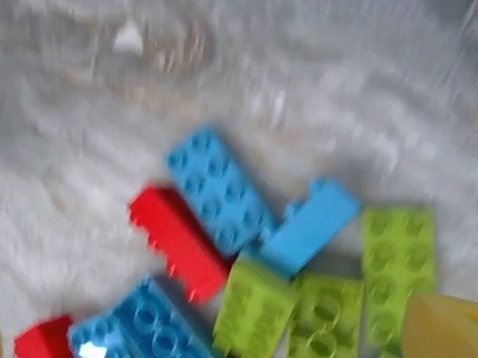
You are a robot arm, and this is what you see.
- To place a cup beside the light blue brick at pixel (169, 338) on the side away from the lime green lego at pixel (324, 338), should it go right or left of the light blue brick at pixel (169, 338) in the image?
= left
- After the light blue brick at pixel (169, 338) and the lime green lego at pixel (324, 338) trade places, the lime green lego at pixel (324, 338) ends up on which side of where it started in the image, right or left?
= left
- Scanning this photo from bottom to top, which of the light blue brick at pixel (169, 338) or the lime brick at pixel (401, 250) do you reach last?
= the lime brick
